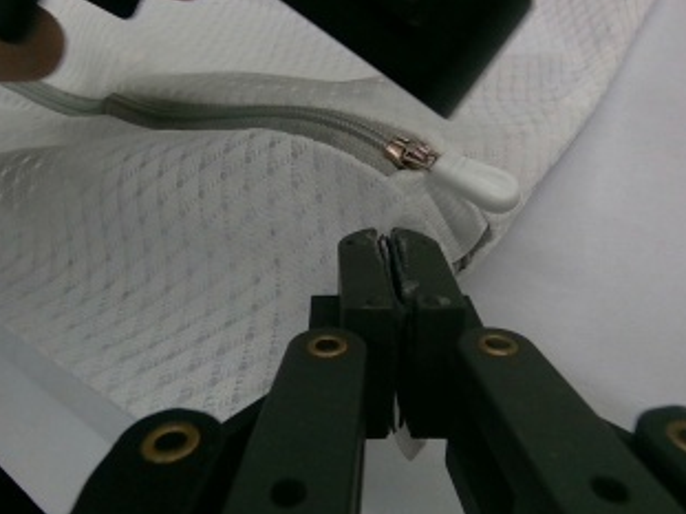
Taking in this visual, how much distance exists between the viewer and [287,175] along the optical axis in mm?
120

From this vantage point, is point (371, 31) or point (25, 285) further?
point (25, 285)

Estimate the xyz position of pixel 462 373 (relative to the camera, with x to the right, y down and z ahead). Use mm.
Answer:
(17, 17, 69)

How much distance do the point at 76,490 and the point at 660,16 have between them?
296 millimetres

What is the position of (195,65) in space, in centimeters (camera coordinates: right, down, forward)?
(-7.2, -9.4, 23.6)

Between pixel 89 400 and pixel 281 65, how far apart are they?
0.170m

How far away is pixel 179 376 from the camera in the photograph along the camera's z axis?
0.122m

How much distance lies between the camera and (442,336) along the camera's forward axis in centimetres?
7.4

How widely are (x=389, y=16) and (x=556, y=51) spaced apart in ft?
0.578

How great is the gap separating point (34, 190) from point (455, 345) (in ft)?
0.455

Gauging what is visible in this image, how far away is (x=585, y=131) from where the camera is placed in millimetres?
180

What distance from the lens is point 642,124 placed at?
17.9 cm

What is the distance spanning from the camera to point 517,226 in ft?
0.512

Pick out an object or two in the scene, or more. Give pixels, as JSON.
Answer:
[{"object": "slider", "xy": [409, 153]}]

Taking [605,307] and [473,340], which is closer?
[473,340]

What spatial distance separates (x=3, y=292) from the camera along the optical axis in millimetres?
151

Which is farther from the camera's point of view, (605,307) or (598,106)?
(598,106)

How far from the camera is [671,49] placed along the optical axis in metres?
0.205
